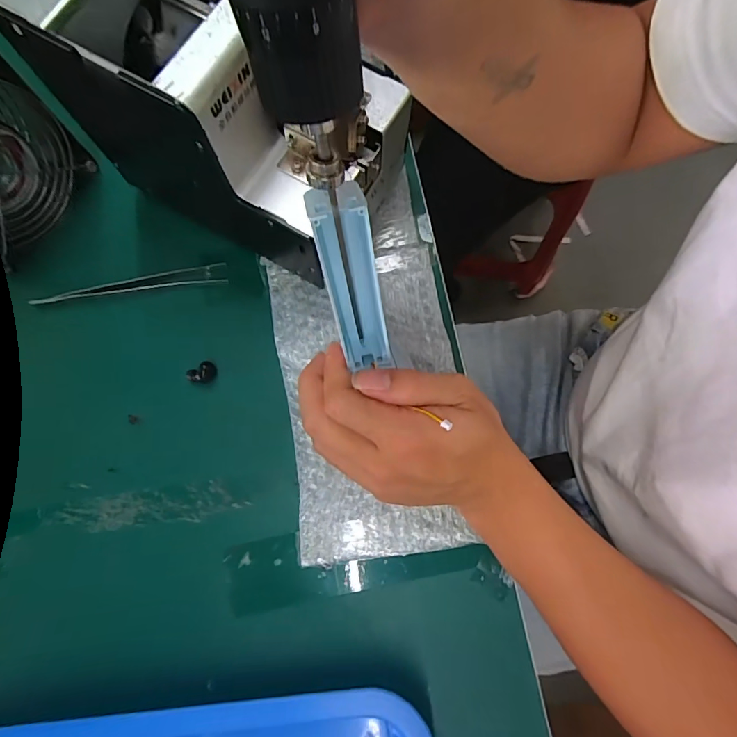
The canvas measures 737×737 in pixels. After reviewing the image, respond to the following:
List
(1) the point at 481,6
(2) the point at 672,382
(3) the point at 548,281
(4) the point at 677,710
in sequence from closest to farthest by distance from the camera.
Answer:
1. (1) the point at 481,6
2. (4) the point at 677,710
3. (2) the point at 672,382
4. (3) the point at 548,281

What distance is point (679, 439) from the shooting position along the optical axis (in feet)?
0.880

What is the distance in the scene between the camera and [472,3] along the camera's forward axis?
0.440 feet

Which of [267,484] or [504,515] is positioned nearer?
[504,515]

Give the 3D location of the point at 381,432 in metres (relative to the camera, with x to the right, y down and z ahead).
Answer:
(0.007, 0.033, 0.219)

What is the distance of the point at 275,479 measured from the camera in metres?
0.297

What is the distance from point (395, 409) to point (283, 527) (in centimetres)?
13.2

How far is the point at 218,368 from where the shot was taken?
31.7 cm

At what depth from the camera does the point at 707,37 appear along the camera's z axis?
21.2 cm

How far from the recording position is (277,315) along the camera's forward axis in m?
0.318

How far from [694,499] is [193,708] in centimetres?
30.8

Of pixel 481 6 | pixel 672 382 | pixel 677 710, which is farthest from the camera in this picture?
pixel 672 382

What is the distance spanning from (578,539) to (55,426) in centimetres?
35.9

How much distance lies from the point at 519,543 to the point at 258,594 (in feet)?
0.558

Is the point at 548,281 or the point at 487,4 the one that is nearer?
the point at 487,4

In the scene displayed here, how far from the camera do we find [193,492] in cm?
29.5

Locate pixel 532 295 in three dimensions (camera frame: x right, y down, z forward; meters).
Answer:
(0.416, -0.185, 1.089)

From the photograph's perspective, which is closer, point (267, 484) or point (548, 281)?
point (267, 484)

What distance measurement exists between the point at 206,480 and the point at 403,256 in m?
0.219

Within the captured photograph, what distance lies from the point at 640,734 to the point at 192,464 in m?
0.310

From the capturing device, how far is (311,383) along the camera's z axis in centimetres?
24.5

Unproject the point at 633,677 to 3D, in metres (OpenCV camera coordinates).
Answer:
(0.145, 0.169, 0.234)

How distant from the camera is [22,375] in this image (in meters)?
0.310
